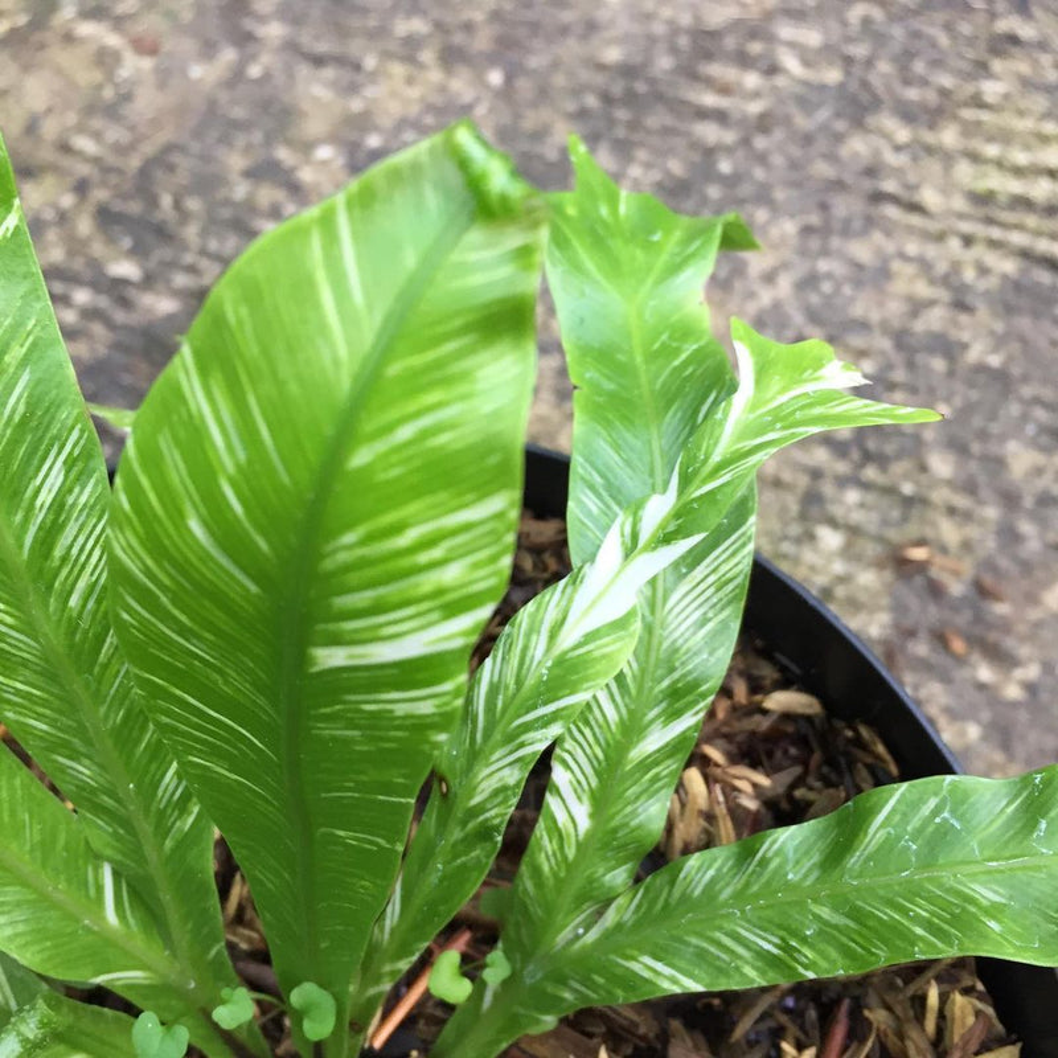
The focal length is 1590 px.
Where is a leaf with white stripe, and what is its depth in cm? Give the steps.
Position in the image: (336, 528)
Endpoints: (283, 984), (409, 151)
Size in pixels = √((409 - 283)² + (984 - 151)²) = 842 px
Physical size ≈ 14.0 cm
Depth = focal length · physical size / size in pixels = 1590 · 14.0 / 842 = 26.4 cm
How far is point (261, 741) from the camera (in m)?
0.322
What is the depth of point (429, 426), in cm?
25.1
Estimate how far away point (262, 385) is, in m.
0.251
